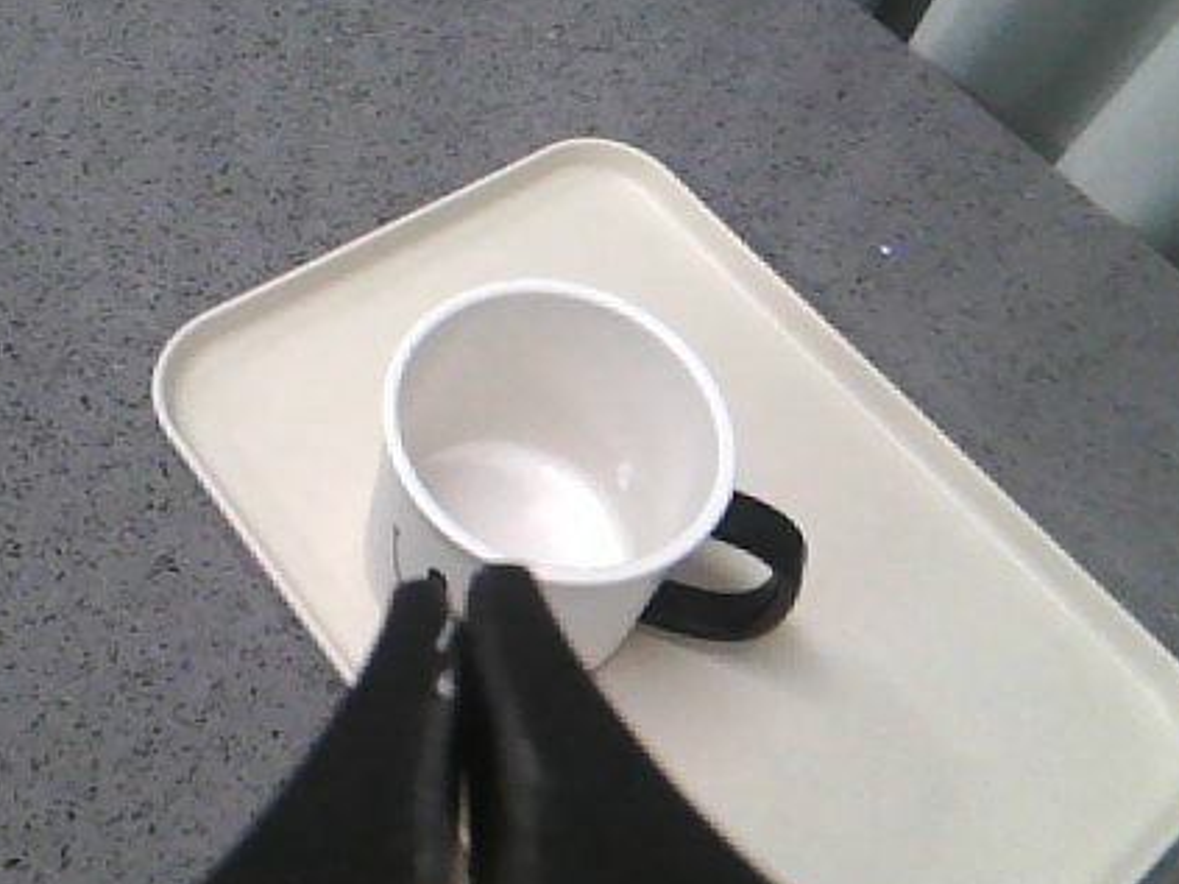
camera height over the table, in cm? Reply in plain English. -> It's 38.7 centimeters up.
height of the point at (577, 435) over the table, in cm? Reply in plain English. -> Its height is 2.3 centimeters.
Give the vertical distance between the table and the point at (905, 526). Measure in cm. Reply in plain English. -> Its height is 0.0 centimeters.
